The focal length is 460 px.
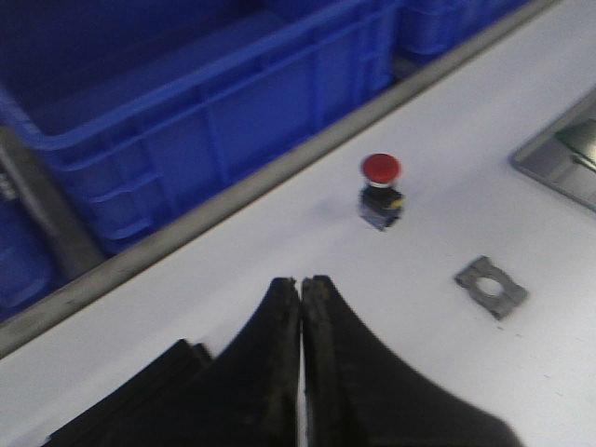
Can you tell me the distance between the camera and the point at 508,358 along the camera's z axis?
379 mm

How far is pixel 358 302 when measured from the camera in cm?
43.0

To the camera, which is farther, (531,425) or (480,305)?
(480,305)

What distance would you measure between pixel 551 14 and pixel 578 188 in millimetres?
422

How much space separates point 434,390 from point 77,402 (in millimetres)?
409

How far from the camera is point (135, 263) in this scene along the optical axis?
47.1 cm

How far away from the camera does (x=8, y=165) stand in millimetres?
521

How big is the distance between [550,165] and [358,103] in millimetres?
235

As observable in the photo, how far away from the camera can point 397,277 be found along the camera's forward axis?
44.4 centimetres

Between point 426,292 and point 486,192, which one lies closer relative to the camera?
point 426,292

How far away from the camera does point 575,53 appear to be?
27.07 inches

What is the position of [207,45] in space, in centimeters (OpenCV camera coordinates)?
(-13.4, -23.1, 67.1)

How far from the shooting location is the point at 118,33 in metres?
0.638

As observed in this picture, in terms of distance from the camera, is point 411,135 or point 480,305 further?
point 411,135

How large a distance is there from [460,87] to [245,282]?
42.3 cm

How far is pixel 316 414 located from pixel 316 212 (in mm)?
425

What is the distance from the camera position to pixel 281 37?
0.423 meters

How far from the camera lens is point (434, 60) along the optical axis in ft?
2.101

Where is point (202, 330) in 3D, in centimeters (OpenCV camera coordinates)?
(-8.9, 11.8, 42.5)

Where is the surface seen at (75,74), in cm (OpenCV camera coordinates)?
(-30.5, -17.6, 63.0)

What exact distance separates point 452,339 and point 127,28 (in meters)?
0.573

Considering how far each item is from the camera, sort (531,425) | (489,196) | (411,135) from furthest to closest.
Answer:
(411,135) → (489,196) → (531,425)

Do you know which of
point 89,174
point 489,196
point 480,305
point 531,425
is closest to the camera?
point 531,425
